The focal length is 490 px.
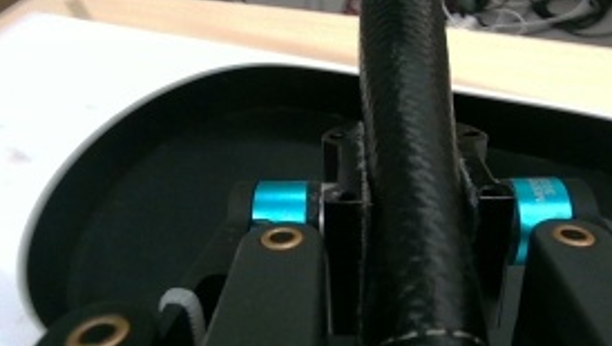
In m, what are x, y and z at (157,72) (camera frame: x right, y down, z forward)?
(-0.097, -0.066, 0.336)

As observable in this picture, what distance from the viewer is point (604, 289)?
0.062 m

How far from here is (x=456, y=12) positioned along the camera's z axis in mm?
1392

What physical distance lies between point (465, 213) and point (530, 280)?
0.064ft

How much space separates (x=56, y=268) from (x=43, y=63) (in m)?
0.233

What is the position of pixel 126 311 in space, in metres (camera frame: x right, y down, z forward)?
(-0.024, 0.019, 0.068)

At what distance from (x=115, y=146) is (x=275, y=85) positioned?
85 millimetres

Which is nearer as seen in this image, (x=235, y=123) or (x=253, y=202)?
(x=253, y=202)

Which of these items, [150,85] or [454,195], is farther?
[150,85]

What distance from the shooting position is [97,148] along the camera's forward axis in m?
0.247

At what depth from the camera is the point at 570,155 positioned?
178mm

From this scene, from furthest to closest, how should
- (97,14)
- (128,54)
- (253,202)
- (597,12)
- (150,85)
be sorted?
1. (597,12)
2. (97,14)
3. (128,54)
4. (150,85)
5. (253,202)

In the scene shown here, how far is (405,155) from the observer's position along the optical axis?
9.7 centimetres

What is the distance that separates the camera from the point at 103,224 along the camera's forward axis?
24.0cm

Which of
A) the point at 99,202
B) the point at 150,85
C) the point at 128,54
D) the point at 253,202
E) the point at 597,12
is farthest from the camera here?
the point at 597,12

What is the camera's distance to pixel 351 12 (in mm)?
1602

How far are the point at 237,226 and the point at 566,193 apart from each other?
0.209ft

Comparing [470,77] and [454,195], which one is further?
[470,77]

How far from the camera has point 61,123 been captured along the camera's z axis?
32.6cm

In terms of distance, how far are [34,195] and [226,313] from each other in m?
0.257

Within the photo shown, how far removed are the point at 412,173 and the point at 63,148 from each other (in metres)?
0.268

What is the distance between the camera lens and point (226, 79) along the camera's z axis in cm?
25.6

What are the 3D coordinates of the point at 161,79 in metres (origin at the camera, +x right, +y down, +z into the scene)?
(-0.092, -0.060, 0.328)
